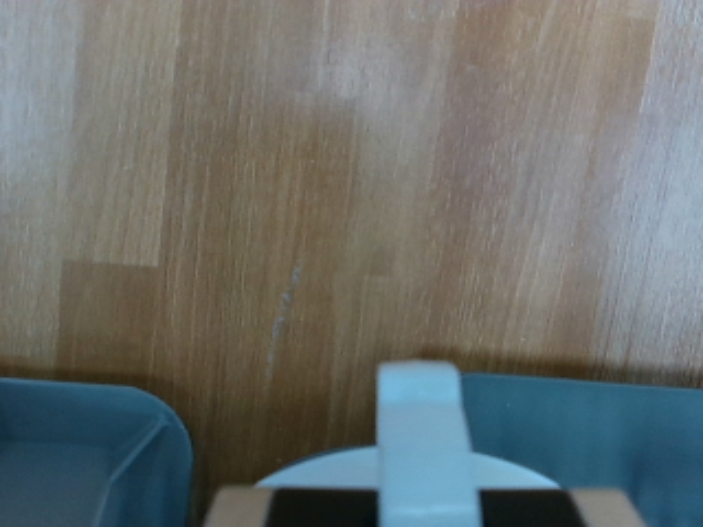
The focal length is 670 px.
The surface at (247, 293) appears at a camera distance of 21.2cm.
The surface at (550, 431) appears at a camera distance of 21.7cm.
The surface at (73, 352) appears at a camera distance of 20.6cm.
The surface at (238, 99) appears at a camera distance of 20.0cm.
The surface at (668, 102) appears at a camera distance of 22.3cm.
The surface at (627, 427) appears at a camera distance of 22.1cm.
